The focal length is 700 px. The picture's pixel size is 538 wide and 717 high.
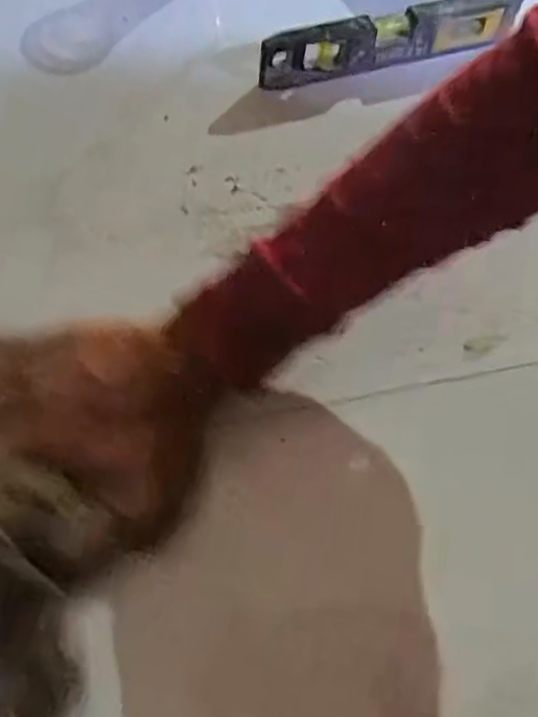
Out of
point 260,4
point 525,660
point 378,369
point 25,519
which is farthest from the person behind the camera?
point 260,4

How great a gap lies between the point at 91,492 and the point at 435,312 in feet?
0.771

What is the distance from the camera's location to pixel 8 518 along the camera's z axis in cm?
33.0

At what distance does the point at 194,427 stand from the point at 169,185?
19.5cm

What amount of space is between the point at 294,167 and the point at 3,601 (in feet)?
1.077

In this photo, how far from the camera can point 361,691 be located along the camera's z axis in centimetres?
37.1

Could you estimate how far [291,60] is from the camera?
51.2cm

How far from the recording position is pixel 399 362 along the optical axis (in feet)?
1.422

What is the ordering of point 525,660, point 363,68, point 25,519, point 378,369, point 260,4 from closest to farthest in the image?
point 25,519 < point 525,660 < point 378,369 < point 363,68 < point 260,4

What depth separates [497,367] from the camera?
1.433ft

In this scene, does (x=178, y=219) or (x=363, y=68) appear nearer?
(x=178, y=219)

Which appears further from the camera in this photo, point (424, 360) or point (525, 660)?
point (424, 360)

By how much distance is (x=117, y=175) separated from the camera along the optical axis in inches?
18.73

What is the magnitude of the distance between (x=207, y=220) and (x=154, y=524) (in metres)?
0.208

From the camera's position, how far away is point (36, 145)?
0.478 metres

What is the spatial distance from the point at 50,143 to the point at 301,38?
7.86 inches

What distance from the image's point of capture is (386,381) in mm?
427

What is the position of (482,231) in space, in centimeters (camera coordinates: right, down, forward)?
(10.2, -6.2, 34.3)

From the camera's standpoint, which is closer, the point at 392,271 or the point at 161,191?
the point at 392,271

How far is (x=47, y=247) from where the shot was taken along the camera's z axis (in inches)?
18.23

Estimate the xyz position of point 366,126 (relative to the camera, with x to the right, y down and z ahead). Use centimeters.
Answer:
(7.2, -17.3, 51.3)

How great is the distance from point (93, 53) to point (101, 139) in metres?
0.095

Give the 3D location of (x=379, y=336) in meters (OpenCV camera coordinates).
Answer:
(0.067, -0.015, 0.437)
